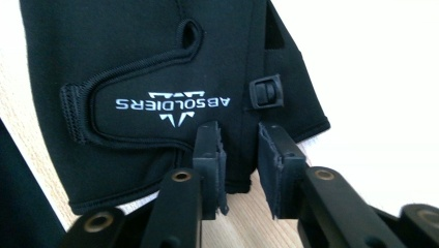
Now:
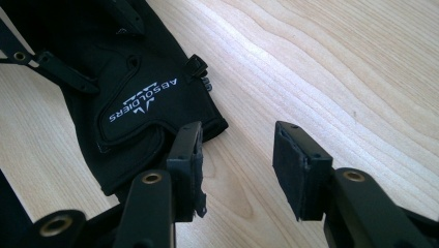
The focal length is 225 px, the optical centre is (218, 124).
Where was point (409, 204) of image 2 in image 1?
out of view
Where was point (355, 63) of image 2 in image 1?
out of view
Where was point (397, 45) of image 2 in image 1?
out of view
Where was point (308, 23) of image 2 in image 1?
out of view
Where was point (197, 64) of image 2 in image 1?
moved
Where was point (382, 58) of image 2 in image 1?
out of view
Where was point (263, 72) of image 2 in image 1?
[385, 67]
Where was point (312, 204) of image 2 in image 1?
on the gripper
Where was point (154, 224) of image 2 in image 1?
on the gripper
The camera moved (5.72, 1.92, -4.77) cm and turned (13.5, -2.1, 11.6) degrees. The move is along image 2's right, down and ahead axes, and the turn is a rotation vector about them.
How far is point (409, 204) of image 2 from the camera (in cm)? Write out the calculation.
In image 1: out of view, so can't triangulate
Depth ≈ 14.5 cm
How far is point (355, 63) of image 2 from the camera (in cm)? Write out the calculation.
In image 1: out of view, so can't triangulate
Depth ≈ 17.1 cm
